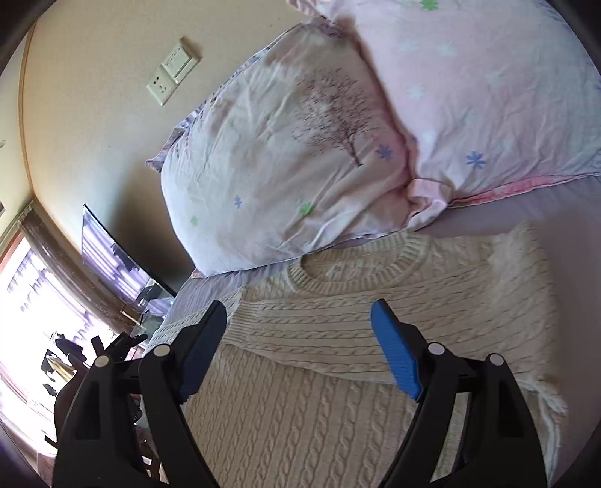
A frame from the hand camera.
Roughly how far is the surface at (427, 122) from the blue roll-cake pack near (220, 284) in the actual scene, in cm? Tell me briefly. This image doesn't seem to have a blue roll-cake pack in it.
